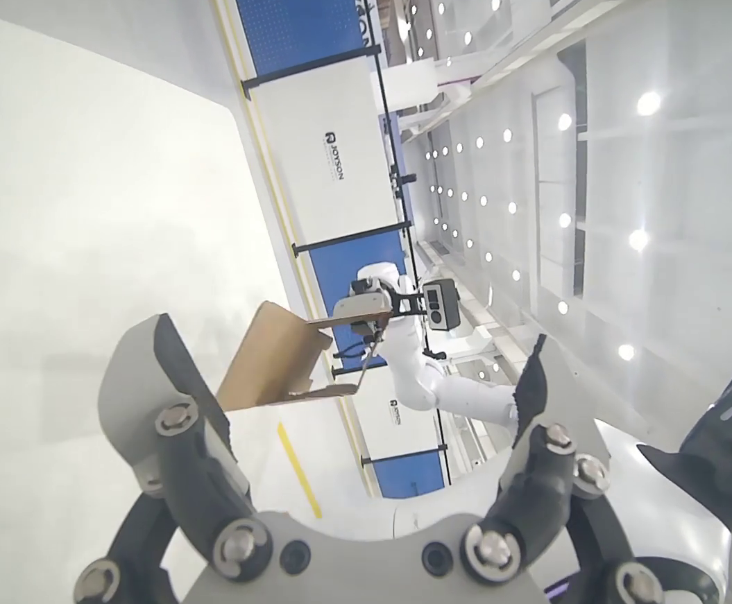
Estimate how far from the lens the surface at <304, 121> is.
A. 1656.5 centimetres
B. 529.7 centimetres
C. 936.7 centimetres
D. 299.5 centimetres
D
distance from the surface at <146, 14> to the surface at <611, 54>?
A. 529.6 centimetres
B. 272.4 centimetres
A
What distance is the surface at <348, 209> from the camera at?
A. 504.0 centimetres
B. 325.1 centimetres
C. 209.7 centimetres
B
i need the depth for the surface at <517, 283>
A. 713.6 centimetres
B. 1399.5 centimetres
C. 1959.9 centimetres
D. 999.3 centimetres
A
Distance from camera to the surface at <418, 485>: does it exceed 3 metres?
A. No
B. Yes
B
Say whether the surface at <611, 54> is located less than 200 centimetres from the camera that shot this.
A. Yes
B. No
B
